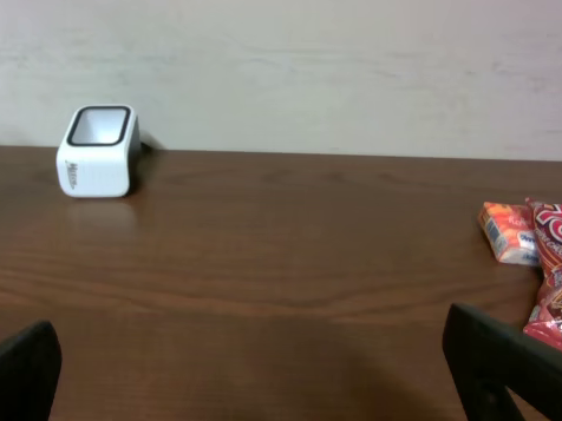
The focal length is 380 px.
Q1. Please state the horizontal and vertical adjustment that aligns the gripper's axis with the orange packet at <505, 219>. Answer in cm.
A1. 27.5 centimetres right / 10.6 centimetres down

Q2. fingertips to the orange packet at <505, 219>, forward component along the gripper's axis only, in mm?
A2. 286 millimetres

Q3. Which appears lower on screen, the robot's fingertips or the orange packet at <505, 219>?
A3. the robot's fingertips

